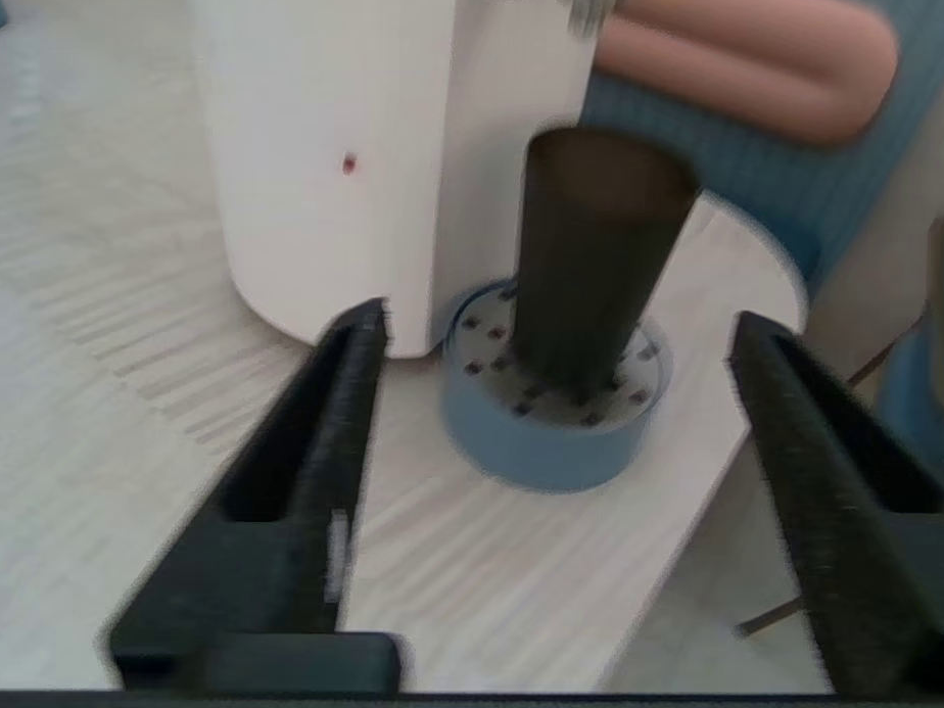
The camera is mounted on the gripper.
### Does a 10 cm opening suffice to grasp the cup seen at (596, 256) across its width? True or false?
true

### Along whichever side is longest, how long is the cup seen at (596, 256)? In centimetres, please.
12.3 cm

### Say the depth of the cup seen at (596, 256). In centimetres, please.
27.8 cm

